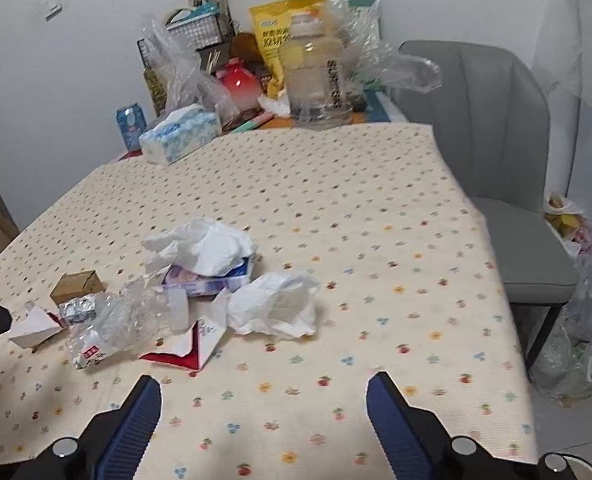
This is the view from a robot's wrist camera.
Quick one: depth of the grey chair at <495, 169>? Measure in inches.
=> It's roughly 35.9 inches from the lens.
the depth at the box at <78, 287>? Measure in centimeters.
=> That's 28.1 centimeters.
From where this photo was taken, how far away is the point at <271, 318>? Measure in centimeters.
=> About 22.1 centimeters.
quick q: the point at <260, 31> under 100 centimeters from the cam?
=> Yes.
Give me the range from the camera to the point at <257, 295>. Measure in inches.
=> The point at <257, 295> sits about 8.8 inches away.
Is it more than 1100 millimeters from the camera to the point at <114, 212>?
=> No.
